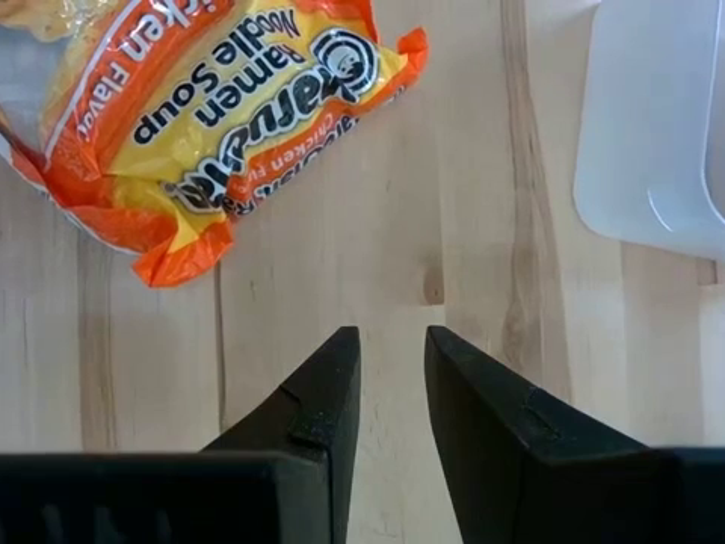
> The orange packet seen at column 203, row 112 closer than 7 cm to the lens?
no
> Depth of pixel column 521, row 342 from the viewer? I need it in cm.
That's 20.4 cm.
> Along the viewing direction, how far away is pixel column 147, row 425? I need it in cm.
Estimated at 16.3 cm.
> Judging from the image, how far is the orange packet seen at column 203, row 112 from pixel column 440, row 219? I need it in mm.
Looks like 102 mm.
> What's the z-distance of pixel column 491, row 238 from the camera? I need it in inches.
8.0 in, roughly.
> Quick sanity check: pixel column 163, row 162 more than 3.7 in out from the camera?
yes
